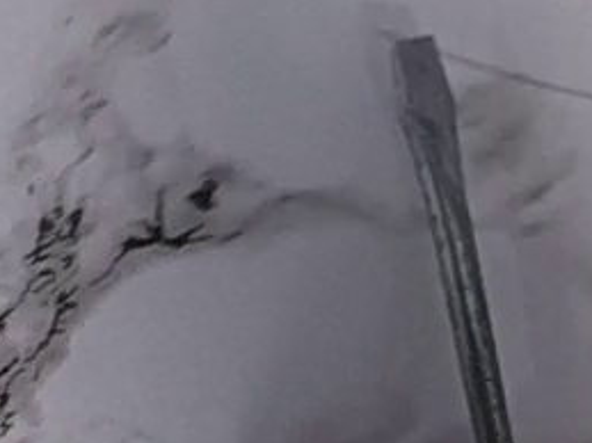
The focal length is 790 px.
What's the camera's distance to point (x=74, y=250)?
Estimated at 9.7 centimetres.
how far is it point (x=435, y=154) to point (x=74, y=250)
They're about 4.6 centimetres apart.
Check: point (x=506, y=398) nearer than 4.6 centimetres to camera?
no
